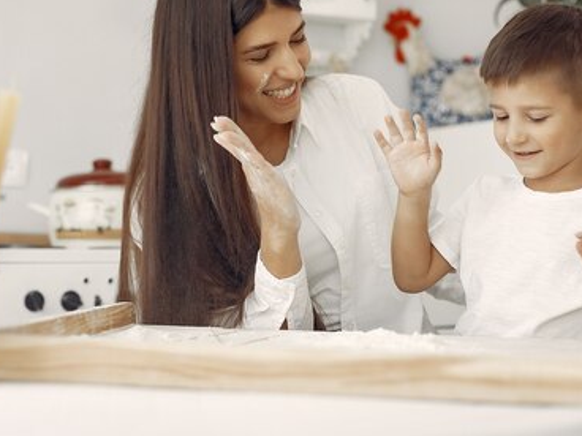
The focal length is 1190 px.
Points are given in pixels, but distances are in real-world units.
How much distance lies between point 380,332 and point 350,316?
2.51 feet

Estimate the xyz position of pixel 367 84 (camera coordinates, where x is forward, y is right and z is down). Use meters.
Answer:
(2.17, 0.14, -0.24)

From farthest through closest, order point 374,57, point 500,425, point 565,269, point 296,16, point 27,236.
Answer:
point 374,57 > point 27,236 > point 296,16 > point 565,269 > point 500,425

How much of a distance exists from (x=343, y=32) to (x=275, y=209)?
1963 millimetres

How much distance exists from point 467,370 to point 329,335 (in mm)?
439

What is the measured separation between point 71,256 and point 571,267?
1.31 metres

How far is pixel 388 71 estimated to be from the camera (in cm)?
360

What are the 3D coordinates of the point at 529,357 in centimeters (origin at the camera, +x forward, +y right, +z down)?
(89, 17, 10)

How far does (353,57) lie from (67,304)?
4.32 feet

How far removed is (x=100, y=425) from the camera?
0.78 metres

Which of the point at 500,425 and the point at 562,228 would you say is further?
the point at 562,228

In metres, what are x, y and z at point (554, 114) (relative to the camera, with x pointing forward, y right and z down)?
(1.64, 0.36, -0.14)

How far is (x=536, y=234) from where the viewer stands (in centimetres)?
165

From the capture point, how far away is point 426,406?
0.86 m

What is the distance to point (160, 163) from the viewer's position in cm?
188

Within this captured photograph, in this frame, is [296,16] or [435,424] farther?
[296,16]

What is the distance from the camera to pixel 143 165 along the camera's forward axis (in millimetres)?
1934

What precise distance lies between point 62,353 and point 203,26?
1034 millimetres

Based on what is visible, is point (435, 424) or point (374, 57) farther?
point (374, 57)

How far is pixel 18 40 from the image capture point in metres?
3.06

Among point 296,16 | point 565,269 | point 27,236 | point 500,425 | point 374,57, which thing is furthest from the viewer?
point 374,57

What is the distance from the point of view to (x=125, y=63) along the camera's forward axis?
3.20 meters

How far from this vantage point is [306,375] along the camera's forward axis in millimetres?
906
